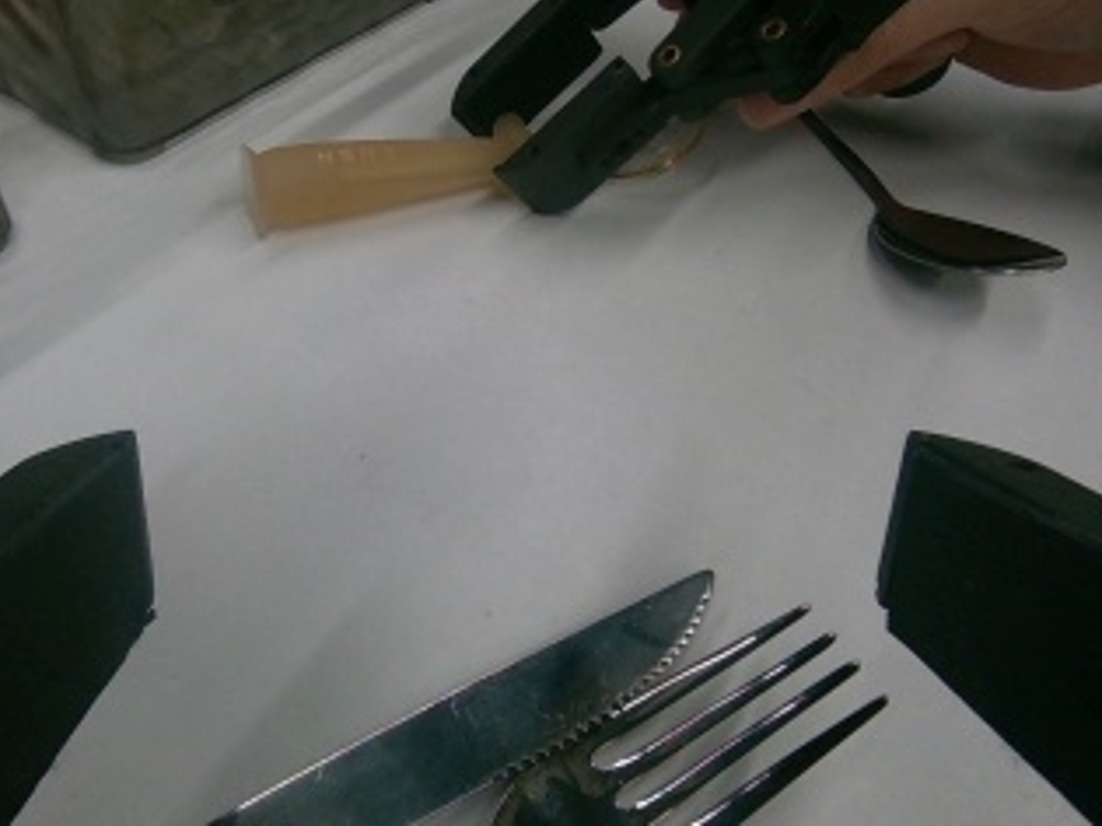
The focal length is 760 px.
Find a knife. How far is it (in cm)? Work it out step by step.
Pixel: (519, 712)
Endpoints: (456, 689), (499, 777)
Apparent size = sqrt((499 - 456)^2 + (777 - 689)^2) = 98 px
Real size: about 1.5 cm
Depth = focal length * real size / apparent size = 760 * 1.5 / 98 = 11.6 cm
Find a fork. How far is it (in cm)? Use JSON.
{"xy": [564, 792], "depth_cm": 11.6}
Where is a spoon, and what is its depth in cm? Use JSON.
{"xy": [932, 239], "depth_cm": 20.2}
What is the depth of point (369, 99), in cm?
22.9
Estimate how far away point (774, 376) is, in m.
0.18
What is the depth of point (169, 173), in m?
0.20
